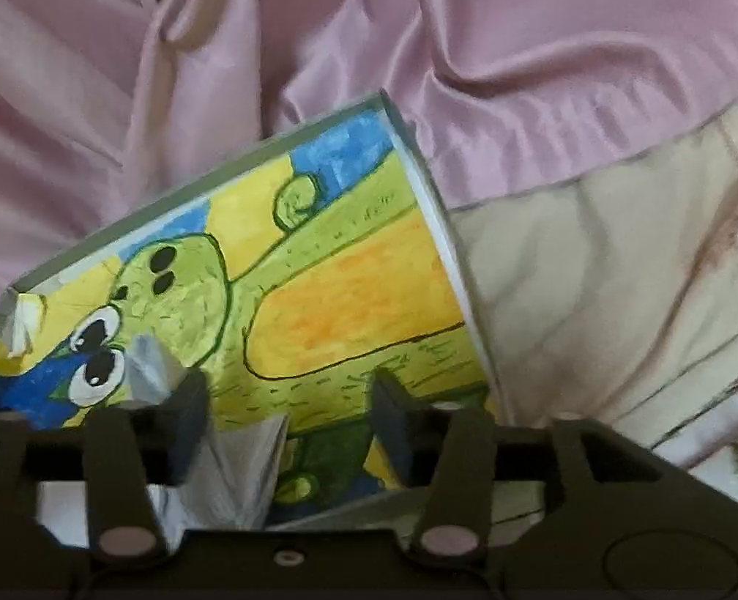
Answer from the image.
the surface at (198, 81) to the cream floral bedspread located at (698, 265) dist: 33.5 cm
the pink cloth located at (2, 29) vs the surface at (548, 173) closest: the pink cloth located at (2, 29)
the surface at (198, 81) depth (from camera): 32.5 cm
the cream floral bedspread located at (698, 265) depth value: 28.8 cm
